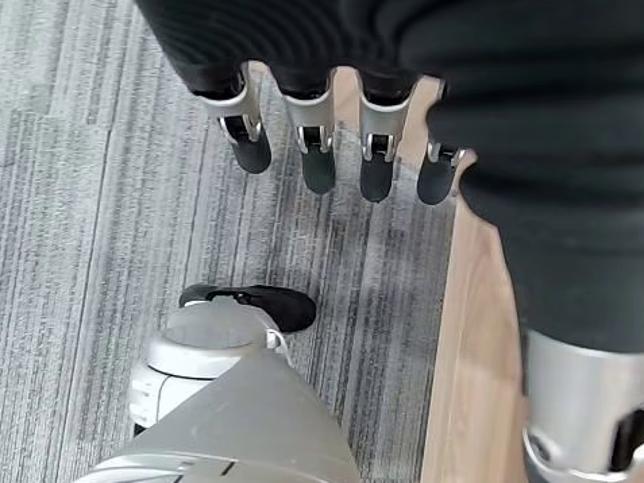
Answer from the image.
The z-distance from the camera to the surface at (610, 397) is 2.5 inches.
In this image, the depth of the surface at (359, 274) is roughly 25.3 inches.
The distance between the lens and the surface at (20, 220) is 22.1 inches.
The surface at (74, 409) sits 21.5 inches from the camera.
